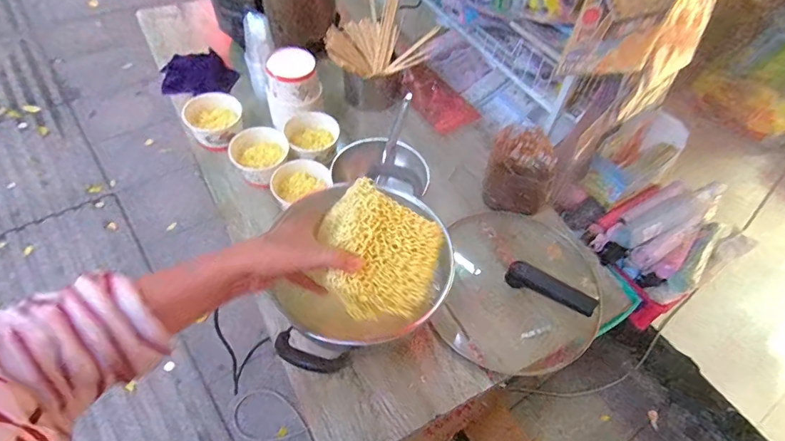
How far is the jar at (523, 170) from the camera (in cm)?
85.5
